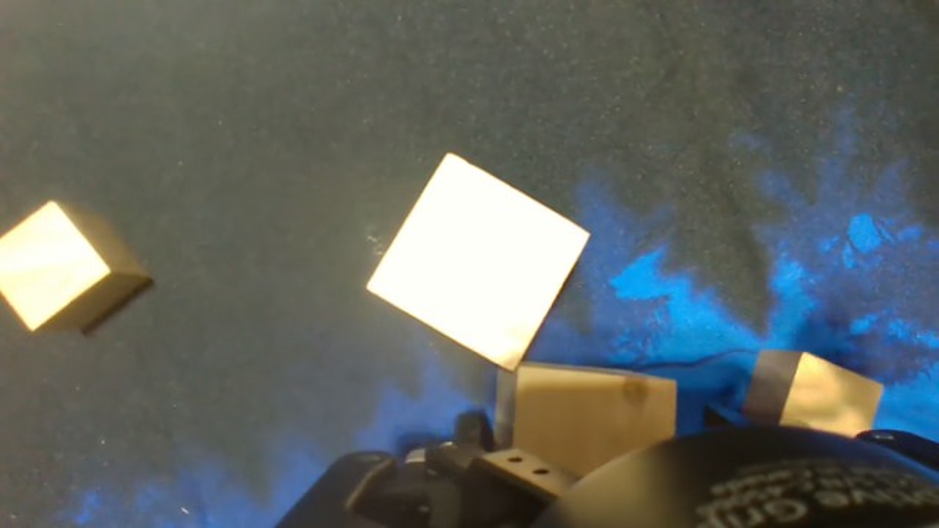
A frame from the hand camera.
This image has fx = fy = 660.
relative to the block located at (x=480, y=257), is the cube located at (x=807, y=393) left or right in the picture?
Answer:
right
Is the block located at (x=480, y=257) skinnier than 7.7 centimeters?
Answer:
yep
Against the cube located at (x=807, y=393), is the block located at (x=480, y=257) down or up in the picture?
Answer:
up
